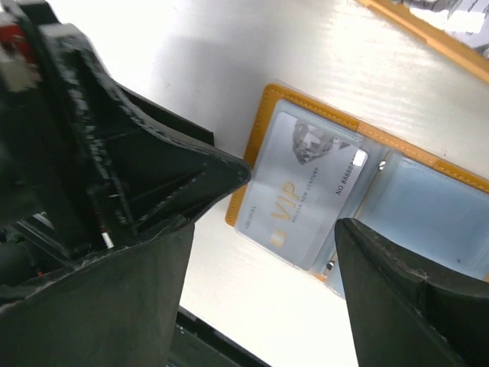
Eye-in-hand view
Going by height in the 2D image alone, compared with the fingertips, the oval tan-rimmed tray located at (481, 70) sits higher.
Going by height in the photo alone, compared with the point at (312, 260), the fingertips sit higher.
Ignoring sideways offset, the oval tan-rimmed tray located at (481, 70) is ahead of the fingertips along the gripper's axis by 4 centimetres.
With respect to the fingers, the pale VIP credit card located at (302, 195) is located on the right.
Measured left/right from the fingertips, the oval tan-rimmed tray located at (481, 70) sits 9 centimetres right.
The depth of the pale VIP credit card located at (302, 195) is 19 centimetres.
